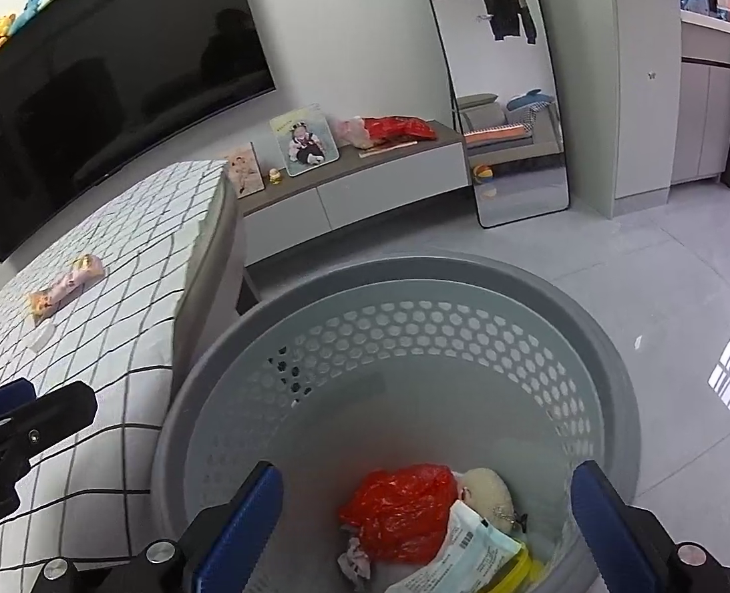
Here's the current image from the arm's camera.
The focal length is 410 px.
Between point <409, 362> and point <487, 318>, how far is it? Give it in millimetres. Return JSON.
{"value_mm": 83}
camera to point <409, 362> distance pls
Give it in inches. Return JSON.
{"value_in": 12.9}
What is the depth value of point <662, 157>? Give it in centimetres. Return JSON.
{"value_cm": 126.7}
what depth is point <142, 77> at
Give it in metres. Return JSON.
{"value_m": 1.146}
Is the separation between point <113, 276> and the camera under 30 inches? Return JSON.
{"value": true}
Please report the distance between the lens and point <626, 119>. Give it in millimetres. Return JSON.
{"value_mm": 1158}
